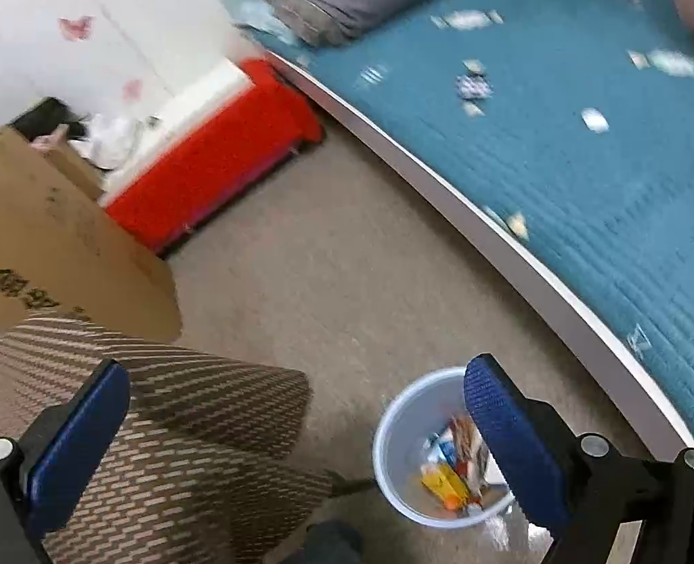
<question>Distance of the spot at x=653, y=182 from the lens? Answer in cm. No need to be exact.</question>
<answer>around 44 cm</answer>
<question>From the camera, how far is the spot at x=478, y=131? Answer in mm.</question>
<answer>around 631 mm</answer>
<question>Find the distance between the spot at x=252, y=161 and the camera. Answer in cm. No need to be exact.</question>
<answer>around 140 cm</answer>
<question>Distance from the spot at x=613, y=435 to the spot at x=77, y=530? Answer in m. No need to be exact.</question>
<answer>around 0.86 m</answer>
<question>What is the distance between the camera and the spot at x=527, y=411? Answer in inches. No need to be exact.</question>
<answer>around 3 in</answer>
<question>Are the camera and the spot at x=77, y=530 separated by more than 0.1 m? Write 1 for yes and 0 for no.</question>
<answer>1</answer>
